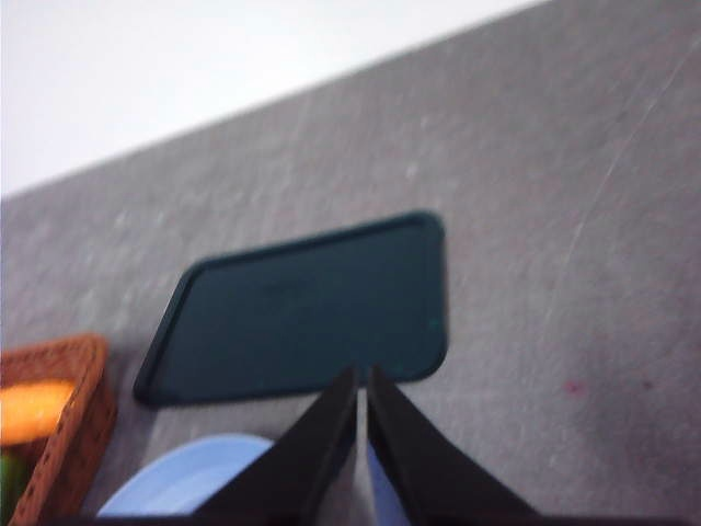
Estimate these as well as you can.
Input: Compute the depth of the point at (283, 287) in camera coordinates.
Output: 432 mm
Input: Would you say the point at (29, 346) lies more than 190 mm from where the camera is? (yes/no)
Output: yes
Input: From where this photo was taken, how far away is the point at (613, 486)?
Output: 247 mm
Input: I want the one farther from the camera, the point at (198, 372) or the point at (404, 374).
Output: the point at (198, 372)
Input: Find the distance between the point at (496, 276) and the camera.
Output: 361 mm
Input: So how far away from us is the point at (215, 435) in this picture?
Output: 363 mm
